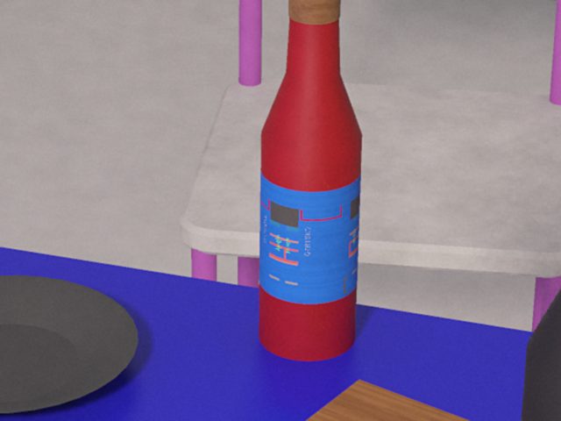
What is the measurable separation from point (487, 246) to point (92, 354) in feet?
3.463

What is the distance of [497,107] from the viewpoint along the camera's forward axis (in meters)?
2.639

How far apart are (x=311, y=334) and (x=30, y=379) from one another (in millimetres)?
171

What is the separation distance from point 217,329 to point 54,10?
2.813m

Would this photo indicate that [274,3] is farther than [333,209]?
Yes

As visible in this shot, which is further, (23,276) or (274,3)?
(274,3)

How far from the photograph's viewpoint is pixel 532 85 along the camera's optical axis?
3.837m

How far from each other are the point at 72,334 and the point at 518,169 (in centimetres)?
121.6

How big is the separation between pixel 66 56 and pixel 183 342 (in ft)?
8.579

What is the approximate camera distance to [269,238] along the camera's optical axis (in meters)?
1.309

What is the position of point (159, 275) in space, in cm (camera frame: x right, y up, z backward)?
(-7.9, -4.2, -142.6)

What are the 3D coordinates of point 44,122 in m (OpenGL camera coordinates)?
(-0.395, 0.147, -3.673)

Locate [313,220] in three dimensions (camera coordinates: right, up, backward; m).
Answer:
(0.019, -0.006, -1.289)

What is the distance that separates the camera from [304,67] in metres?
1.262

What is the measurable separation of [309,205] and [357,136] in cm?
4.9

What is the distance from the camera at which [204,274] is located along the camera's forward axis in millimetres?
2374

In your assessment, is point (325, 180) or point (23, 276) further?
point (23, 276)

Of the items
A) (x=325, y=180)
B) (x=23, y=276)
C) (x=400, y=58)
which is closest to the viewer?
(x=325, y=180)

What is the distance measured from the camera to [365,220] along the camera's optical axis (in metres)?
2.372

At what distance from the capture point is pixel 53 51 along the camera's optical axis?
12.932ft

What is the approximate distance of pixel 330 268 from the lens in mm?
1307

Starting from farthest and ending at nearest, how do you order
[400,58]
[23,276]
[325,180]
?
[400,58] → [23,276] → [325,180]

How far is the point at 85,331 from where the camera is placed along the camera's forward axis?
1.343m
